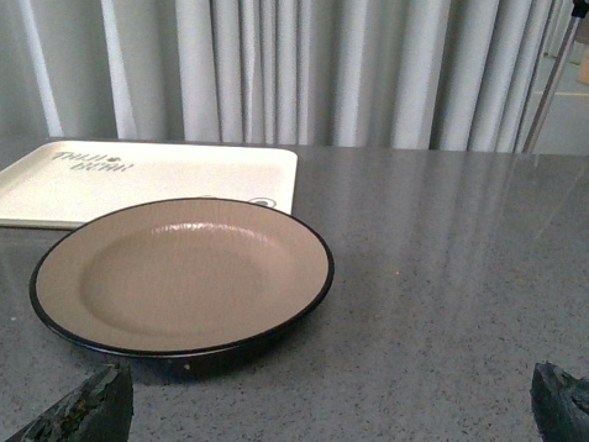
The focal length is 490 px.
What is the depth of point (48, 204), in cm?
56.8
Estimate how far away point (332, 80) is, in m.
0.768
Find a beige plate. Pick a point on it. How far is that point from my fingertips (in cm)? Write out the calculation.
Where the fingertips would meet: at (320, 377), depth ≈ 10.0 cm
Beige plate: at (175, 278), depth ≈ 39.7 cm
Ahead = object depth - fingertip depth = 39.7 - 10.0 = 29.7 cm
Right of the fingertips ≈ -9.3 cm
Down from the fingertips ≈ -1.3 cm
Total distance = sqrt(ahead^2 + right^2 + down^2) = sqrt(29.7^2 + (-9.3)^2 + (-1.3)^2) = 31.1 cm
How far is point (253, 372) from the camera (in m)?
0.334
